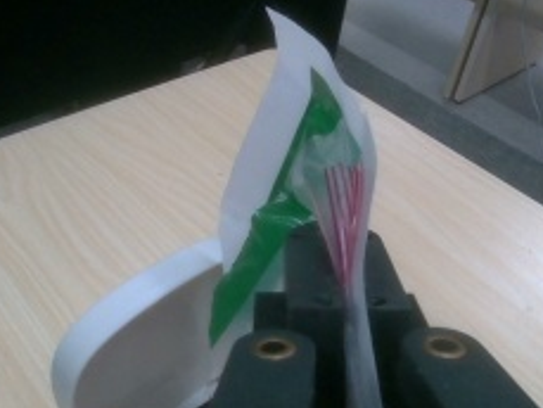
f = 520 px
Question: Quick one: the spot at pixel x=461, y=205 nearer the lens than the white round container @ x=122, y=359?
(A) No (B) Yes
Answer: A

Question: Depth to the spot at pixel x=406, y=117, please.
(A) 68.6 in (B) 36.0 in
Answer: A

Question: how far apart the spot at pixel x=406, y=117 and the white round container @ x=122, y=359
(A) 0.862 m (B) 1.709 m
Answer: B

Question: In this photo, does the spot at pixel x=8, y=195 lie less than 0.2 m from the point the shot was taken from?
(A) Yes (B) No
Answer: B

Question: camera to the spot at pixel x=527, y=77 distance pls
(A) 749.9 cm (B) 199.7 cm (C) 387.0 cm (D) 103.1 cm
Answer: B

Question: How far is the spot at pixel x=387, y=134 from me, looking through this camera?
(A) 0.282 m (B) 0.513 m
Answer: B

